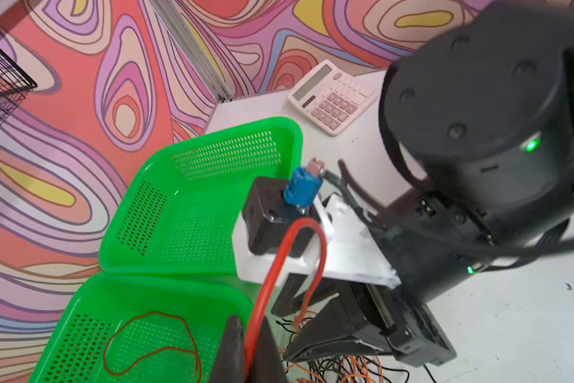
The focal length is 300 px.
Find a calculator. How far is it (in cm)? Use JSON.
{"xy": [329, 96], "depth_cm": 60.8}
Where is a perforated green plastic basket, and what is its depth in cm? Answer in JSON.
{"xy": [168, 234], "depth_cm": 62.8}
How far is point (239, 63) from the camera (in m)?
0.80
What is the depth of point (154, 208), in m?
0.65
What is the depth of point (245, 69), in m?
0.81
